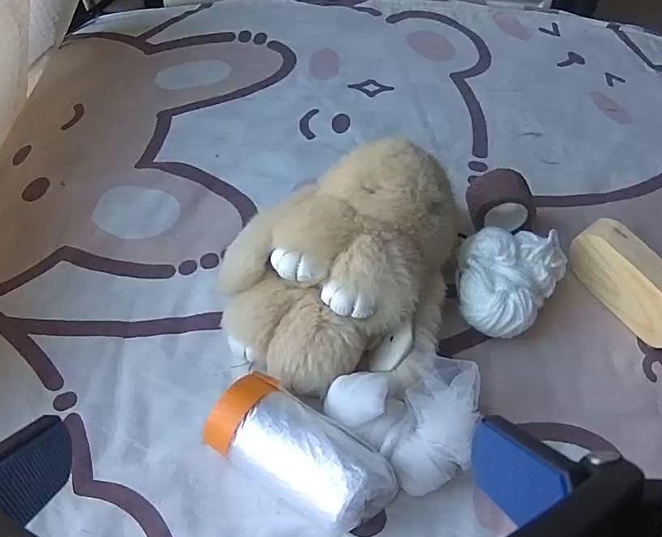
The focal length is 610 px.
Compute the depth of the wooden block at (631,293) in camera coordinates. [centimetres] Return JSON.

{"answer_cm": 34.5}

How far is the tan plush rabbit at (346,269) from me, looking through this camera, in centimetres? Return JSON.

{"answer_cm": 30.0}

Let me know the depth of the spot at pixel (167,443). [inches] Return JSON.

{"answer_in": 12.1}

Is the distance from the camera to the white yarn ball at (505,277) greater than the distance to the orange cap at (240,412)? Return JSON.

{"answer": true}

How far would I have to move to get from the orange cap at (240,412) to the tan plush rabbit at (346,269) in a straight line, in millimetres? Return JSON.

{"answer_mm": 87}

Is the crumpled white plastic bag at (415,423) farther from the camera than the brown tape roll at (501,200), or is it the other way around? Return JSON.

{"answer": "brown tape roll"}

